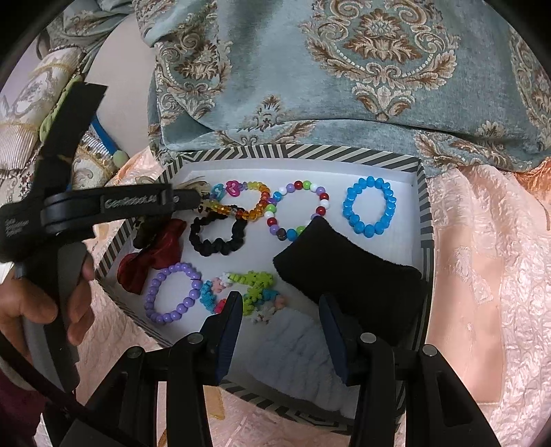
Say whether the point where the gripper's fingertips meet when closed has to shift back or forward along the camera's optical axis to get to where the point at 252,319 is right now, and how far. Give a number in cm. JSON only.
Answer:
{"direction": "forward", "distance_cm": 2.7}

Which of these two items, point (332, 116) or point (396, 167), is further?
point (332, 116)

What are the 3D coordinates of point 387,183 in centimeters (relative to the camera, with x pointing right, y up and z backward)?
(11.0, 6.0, -18.5)

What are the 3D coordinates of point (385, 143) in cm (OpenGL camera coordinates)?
(13.4, 12.5, -21.9)

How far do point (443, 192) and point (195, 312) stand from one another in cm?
26.8

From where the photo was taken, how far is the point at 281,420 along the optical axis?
10.8cm

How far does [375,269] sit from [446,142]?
0.706 feet

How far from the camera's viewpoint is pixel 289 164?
0.237 meters

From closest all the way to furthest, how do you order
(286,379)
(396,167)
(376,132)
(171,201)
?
(286,379) < (171,201) < (396,167) < (376,132)

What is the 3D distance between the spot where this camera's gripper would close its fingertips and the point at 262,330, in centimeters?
3.7

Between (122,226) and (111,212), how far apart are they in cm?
18.8

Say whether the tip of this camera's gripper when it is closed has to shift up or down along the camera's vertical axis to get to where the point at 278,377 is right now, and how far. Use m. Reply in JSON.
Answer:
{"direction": "down", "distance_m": 0.037}

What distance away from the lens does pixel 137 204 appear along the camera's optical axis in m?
0.100

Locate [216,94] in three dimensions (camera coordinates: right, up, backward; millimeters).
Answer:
(-110, 270, -302)

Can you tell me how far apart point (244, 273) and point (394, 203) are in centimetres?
15.2

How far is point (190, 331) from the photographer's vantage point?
16.3 cm

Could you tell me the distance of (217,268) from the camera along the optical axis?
0.634ft

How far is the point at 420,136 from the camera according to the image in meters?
0.201

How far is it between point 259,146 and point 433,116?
0.766 ft

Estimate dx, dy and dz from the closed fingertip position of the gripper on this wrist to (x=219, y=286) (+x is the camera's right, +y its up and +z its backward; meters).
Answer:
(-0.052, -0.001, -0.050)

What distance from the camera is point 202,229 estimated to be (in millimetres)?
228

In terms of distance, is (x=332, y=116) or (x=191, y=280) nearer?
(x=191, y=280)

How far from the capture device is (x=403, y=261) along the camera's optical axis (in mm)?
148

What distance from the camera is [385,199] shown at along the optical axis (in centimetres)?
18.4

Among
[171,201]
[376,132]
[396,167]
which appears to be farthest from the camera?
[376,132]

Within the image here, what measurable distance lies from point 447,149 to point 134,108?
28.53 inches

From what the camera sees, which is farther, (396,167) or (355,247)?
(396,167)
